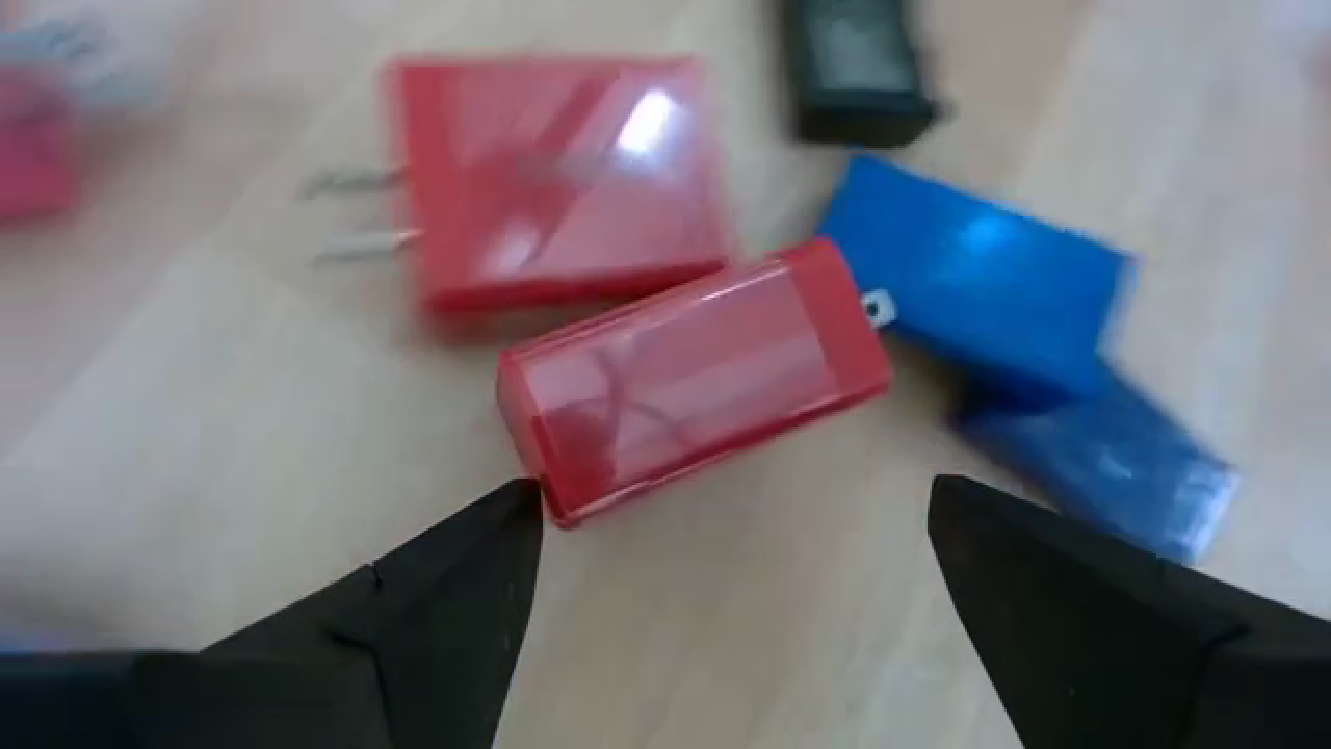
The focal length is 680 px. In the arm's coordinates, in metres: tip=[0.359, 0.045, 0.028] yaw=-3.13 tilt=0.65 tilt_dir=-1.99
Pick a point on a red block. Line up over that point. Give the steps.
Red block: pixel (654, 388)
Going straight down, the gripper lands at: (670, 509)
Gap right in the image: about -0.016 m
Gap up in the image: about 0.015 m
Image right, in the arm's axes = (cos(yaw), sin(yaw)) = (cos(-3.13), sin(-3.13)) = (-1.000, -0.012)
Image up, in the arm's axes = (-sin(yaw), cos(yaw)) = (0.012, -1.000)
Move = gap right * image right + gap up * image up = -0.016 * (-1.000, -0.012) + 0.015 * (0.012, -1.000) = (0.016, -0.015) m
New position = tip + move = (0.359, 0.045) + (0.016, -0.015) = (0.375, 0.030) m
Distance to move = sqrt(0.016^2 + (-0.015)^2) = 0.022 m
Already lined up (within 0.02 m)? 0.022 >= 0.02, so no
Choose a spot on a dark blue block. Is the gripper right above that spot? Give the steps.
Dark blue block: pixel (1001, 283)
Going straight down, the gripper lands at: (670, 509)
Gap right in the image: about 0.063 m
Gap up in the image: about 0.045 m
Image right, in the arm's axes = (cos(yaw), sin(yaw)) = (cos(-3.13), sin(-3.13)) = (-1.000, -0.012)
Image up, in the arm's axes = (-sin(yaw), cos(yaw)) = (0.012, -1.000)
Move = gap right * image right + gap up * image up = 0.063 * (-1.000, -0.012) + 0.045 * (0.012, -1.000) = (-0.062, -0.046) m
New position = tip + move = (0.359, 0.045) + (-0.062, -0.046) = (0.297, -0.001) m
Distance to move = sqrt((-0.062)^2 + (-0.046)^2) = 0.077 m
Lined up (within 0.02 m)? 0.077 >= 0.02, so no
